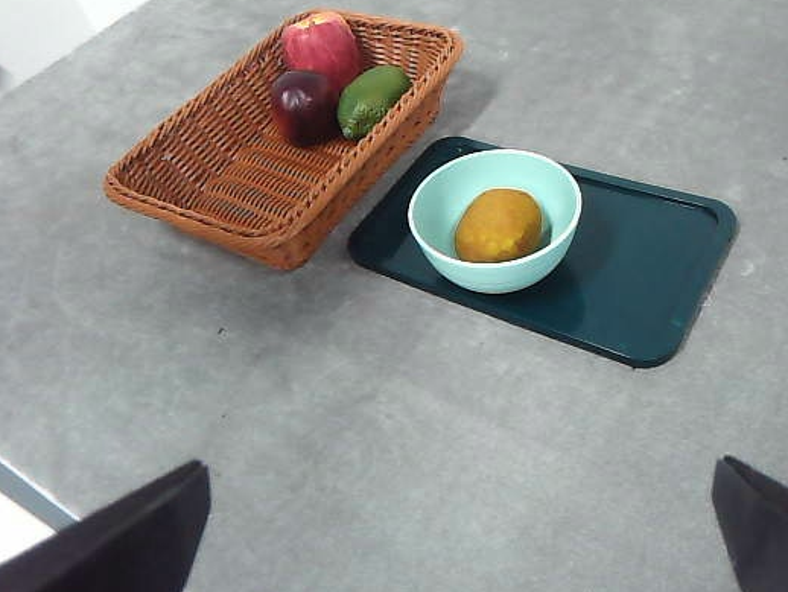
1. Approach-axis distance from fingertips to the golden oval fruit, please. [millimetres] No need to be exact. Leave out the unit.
364
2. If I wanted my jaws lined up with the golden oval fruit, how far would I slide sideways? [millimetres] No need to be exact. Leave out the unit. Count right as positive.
+27
